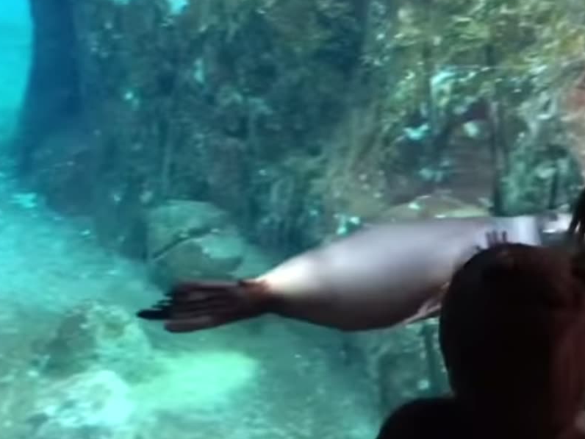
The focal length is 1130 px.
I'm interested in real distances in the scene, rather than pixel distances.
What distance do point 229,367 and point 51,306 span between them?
2.17 ft

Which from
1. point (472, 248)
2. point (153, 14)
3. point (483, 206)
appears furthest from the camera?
point (153, 14)

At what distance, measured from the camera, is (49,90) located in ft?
13.4

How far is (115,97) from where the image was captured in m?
4.11

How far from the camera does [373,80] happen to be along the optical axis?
154 inches

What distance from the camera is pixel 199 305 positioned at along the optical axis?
1937 millimetres

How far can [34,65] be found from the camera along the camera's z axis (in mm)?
4204

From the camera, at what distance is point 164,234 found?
402 cm

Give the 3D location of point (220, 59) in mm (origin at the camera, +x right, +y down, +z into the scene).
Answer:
(-260, -574, 4100)

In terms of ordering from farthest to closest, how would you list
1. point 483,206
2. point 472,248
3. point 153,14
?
1. point 153,14
2. point 483,206
3. point 472,248

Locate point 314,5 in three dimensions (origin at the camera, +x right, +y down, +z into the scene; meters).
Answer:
(0.08, -0.75, 3.98)

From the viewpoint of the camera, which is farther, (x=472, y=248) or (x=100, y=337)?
(x=100, y=337)

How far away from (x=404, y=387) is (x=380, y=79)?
42.7 inches

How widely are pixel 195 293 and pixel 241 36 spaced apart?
226cm

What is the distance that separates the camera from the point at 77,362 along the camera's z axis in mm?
4058

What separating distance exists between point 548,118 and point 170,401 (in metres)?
1.61

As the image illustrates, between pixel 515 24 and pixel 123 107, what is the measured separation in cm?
144

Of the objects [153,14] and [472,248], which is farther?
[153,14]

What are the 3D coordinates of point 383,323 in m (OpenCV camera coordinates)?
(0.17, 0.19, 2.10)

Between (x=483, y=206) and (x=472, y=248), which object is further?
(x=483, y=206)

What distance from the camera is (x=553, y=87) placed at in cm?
348

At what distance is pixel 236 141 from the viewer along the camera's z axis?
4.11 m

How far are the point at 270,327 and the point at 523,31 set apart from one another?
1.33m
